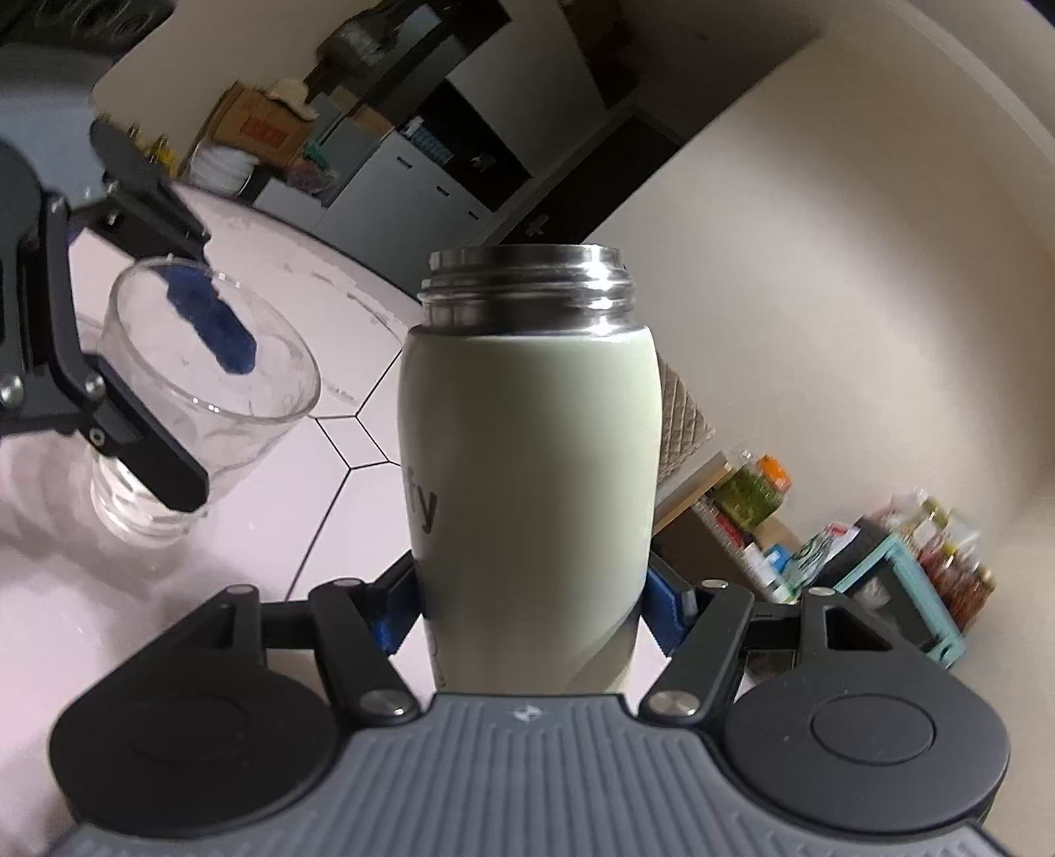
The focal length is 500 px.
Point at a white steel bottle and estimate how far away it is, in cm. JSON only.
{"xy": [533, 403], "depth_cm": 8.3}
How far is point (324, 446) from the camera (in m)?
0.288
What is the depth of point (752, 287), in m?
1.270
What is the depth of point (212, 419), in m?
0.112
